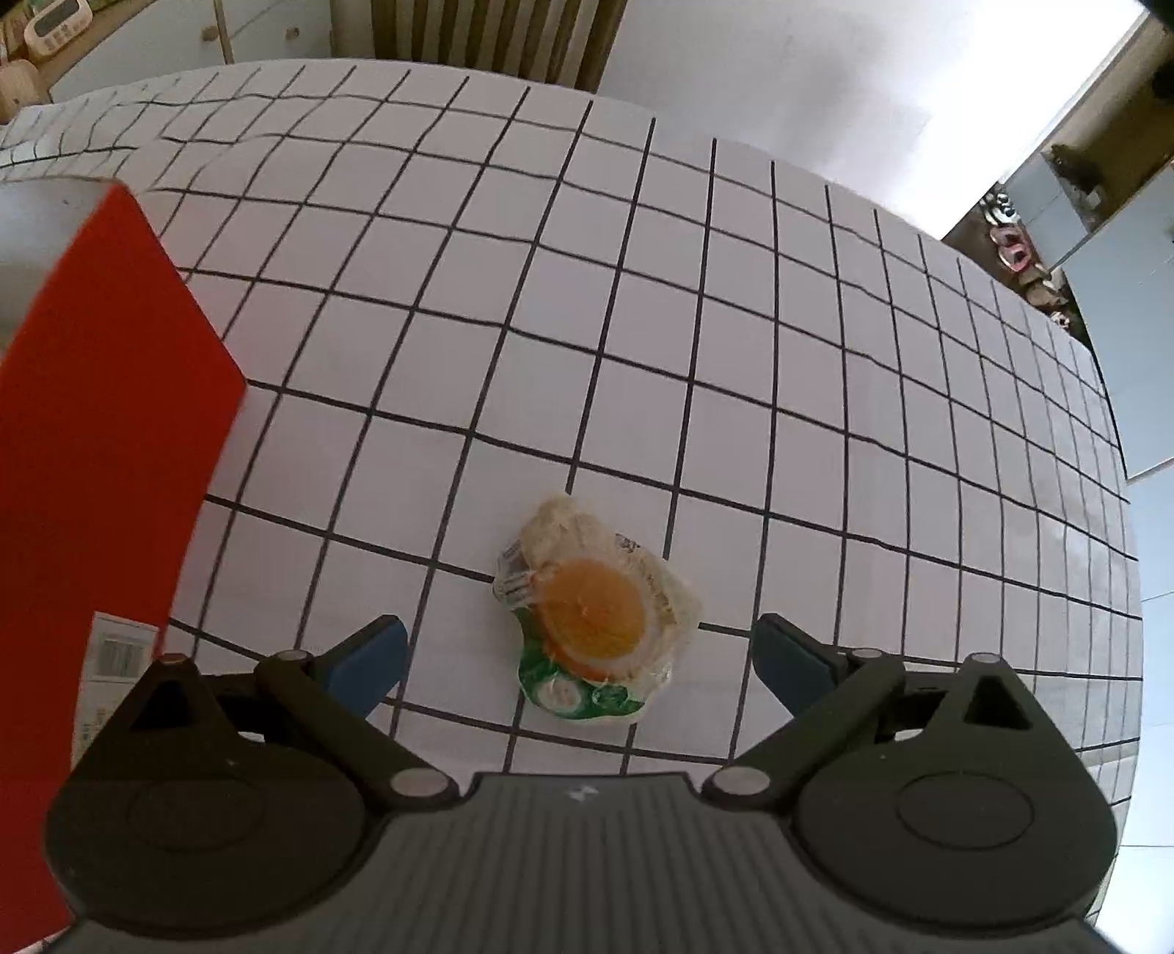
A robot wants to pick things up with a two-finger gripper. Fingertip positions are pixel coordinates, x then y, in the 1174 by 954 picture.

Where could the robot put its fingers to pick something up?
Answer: [[519, 481], [627, 747]]

